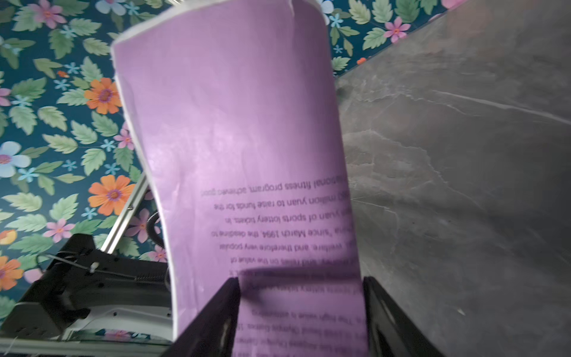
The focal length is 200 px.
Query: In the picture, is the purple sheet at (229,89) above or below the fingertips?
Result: above
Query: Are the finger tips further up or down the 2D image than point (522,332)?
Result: up
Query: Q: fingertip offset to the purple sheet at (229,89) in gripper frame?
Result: 29 mm left, 80 mm up, 28 mm forward
